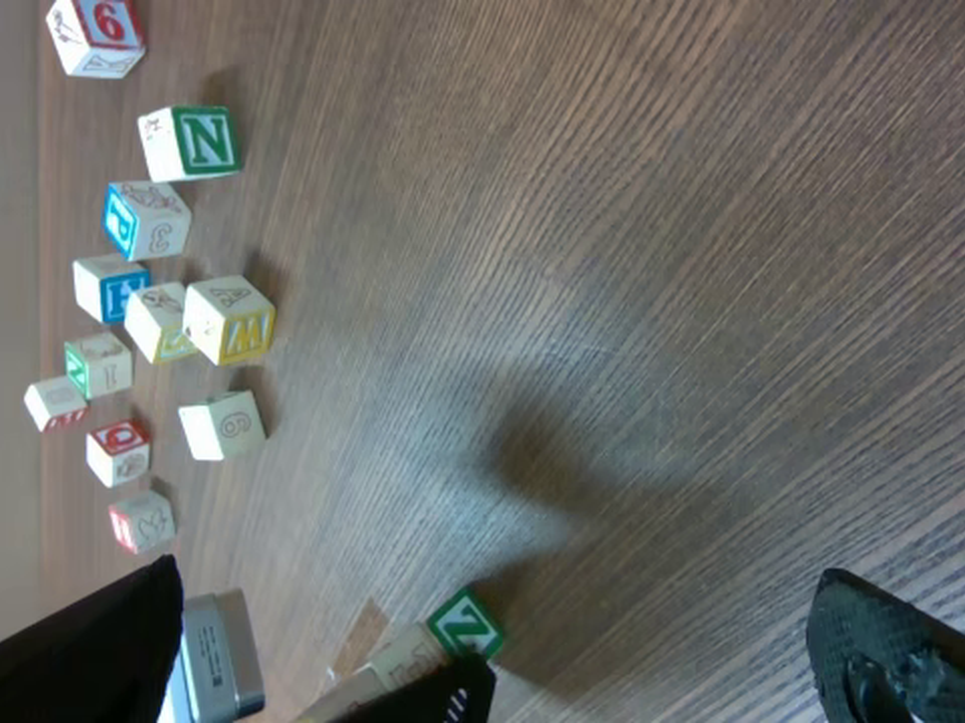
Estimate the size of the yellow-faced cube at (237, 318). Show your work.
Actual span ≈ 4.5 cm
Endpoints: (184, 329), (274, 311)
Span in the image = √((274 - 184)² + (329 - 311)²) = 92 px
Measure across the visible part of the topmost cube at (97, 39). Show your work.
Actual span ≈ 4.2 cm
Endpoints: (53, 39), (143, 39)
Span in the image = 143 - 53 = 90 px
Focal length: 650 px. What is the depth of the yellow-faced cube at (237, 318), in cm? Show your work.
Depth = focal length · actual span / span in the image = 650 · 4.5 / 92 = 31.8 cm
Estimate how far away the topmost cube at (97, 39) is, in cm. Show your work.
Depth = focal length · actual span / span in the image = 650 · 4.2 / 90 = 30.3 cm
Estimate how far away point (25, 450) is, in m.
0.610
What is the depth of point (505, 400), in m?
0.252
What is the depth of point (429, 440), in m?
0.285
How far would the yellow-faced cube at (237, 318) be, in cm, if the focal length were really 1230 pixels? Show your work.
Depth = focal length · actual span / span in the image = 1230 · 4.5 / 92 = 60.2 cm
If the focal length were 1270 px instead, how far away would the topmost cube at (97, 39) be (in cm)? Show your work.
Depth = focal length · actual span / span in the image = 1270 · 4.2 / 90 = 59.3 cm
